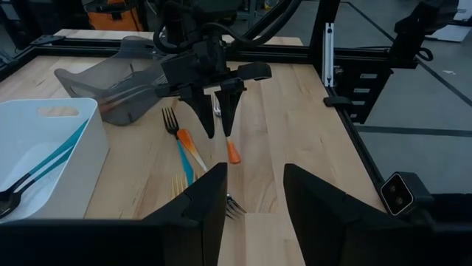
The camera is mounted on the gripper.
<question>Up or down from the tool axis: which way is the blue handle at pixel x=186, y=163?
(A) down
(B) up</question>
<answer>(A) down</answer>
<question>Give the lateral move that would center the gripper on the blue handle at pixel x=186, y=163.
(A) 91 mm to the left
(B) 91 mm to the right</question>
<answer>(A) 91 mm to the left</answer>
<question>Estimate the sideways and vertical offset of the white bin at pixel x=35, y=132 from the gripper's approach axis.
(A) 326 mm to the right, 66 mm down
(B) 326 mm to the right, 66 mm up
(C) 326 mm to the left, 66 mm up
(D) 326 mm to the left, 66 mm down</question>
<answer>(D) 326 mm to the left, 66 mm down</answer>
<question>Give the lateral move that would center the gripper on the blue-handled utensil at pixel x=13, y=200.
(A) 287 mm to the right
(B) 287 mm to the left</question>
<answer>(B) 287 mm to the left</answer>
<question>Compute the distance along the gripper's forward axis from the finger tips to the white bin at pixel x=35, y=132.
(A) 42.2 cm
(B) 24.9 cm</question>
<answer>(B) 24.9 cm</answer>
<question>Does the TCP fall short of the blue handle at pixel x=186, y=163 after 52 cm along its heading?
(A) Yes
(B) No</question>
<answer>(B) No</answer>
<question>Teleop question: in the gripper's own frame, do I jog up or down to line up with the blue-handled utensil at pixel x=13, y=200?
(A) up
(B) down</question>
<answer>(B) down</answer>
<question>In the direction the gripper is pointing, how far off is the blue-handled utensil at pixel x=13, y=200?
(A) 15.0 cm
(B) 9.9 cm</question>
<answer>(A) 15.0 cm</answer>
